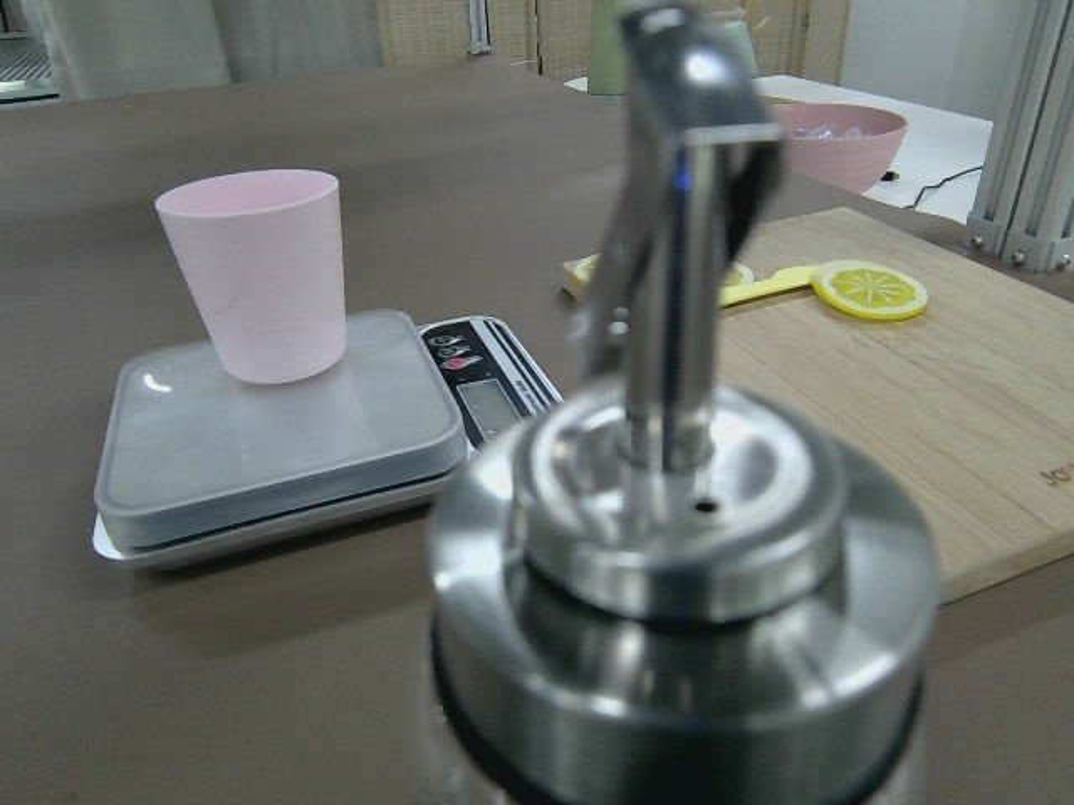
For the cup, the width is 6 cm.
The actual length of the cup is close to 10 cm.
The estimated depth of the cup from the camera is 31 cm.
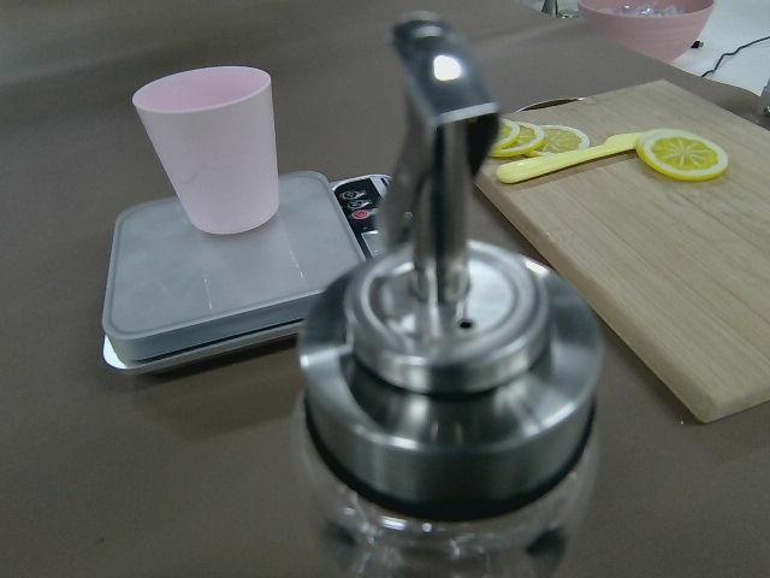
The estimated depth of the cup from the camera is 29 cm.
